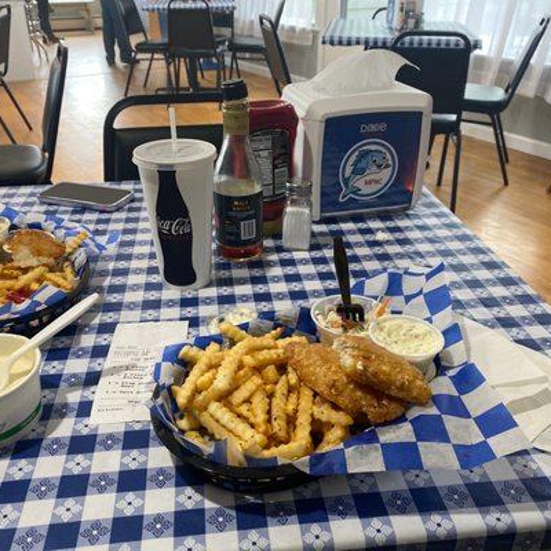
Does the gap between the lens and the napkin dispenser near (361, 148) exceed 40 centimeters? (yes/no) Yes.
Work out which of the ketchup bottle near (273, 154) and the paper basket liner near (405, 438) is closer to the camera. The paper basket liner.
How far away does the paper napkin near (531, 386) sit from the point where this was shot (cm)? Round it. 70 centimeters.
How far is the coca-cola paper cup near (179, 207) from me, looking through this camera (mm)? 811 millimeters.
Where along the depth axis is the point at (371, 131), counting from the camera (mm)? 989 millimeters.
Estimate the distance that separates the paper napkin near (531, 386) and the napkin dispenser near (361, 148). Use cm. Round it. 41 centimeters.
